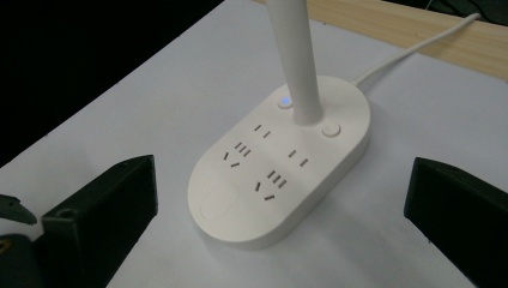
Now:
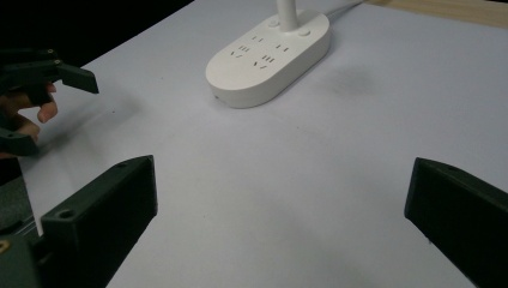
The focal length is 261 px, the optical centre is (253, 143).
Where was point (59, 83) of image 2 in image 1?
[27, 154]
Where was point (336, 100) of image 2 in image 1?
[382, 259]
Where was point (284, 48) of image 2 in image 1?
[301, 160]
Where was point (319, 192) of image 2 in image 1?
out of view
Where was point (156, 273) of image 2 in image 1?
out of view
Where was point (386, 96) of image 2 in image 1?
hidden
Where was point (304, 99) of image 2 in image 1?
[332, 246]
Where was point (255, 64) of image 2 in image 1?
[258, 187]
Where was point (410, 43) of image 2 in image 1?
[502, 149]
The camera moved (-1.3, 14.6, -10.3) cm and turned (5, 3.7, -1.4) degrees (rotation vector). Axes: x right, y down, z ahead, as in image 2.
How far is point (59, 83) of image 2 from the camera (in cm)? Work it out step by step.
In image 1: (27, 154)
Lens distortion: small
Without the rotation = (27, 154) rotated by (-5, -3.7, 1.4) degrees = (-7, 172)
Shift in y = 172 - 83 = 89 px
Pixels from centre = 172 - 143 = 29 px
Depth = (focal length × move down - pixels from centre × move ahead) / shift = (261 × 14.6 - 29 × (-10.3)) / 89 = (3810.6 - (-298.7)) / 89 = 4109.3 / 89 = 46.2 cm
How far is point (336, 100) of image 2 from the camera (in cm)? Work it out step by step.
In image 1: (382, 259)
Lens distortion: small
Without the rotation = (382, 259) rotated by (-5, -3.7, 1.4) degrees = (364, 287)
Shift in y = 287 - 100 = 187 px
Pixels from centre = 287 - 143 = 144 px
Depth = (focal length × move down - pixels from centre × move ahead) / shift = (261 × 14.6 - 144 × (-10.3)) / 187 = (3810.6 - (-1483.2)) / 187 = 5293.8 / 187 = 28.3 cm
